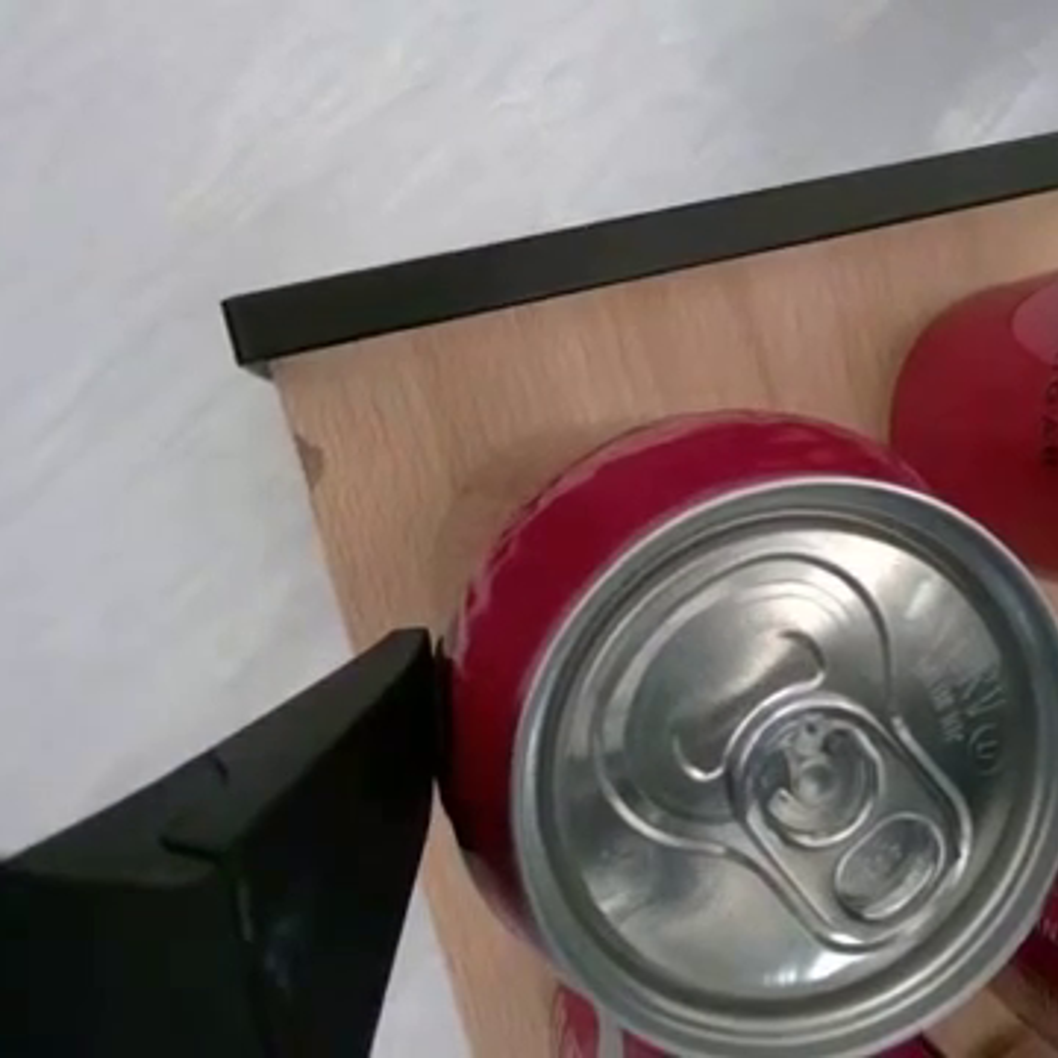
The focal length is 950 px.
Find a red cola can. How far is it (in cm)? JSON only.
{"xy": [768, 753], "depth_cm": 8.3}
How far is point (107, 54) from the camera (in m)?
0.298
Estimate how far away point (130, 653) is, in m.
0.315
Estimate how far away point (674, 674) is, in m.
0.082
